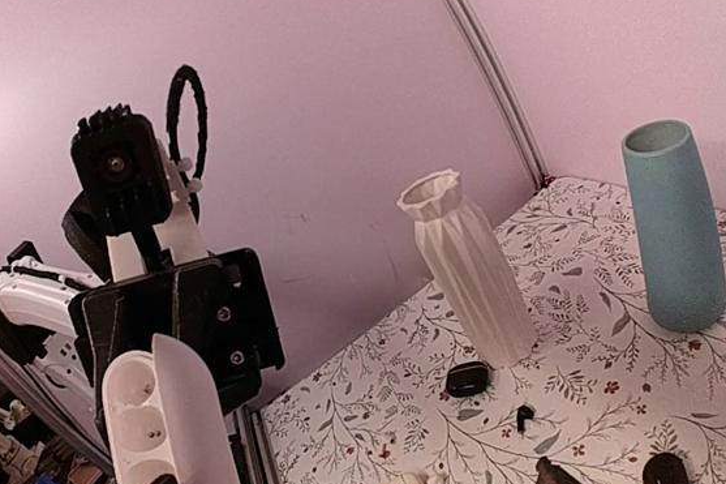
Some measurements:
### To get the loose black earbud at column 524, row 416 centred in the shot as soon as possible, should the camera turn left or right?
right

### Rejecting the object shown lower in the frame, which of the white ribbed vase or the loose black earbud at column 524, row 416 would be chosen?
the white ribbed vase

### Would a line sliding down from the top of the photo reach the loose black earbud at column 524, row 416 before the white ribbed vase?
no

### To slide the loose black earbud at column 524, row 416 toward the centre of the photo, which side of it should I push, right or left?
right

